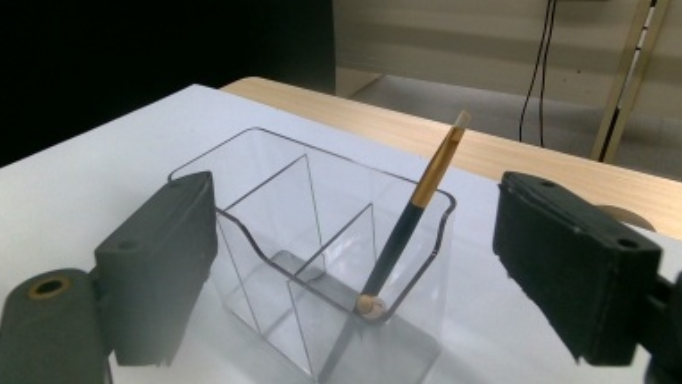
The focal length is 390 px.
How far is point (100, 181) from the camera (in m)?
0.39
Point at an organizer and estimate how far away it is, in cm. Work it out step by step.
Position in the image: (307, 209)
Edge pixels: (275, 349), (341, 158)
Size in pixels = sqrt((341 - 275)^2 + (349 - 158)^2) = 202 px
Physical size ≈ 11.0 cm
Distance from the camera = focal length * physical size / size in pixels = 390 * 11.0 / 202 = 21.2 cm
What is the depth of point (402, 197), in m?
0.17
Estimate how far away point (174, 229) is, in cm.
7.0
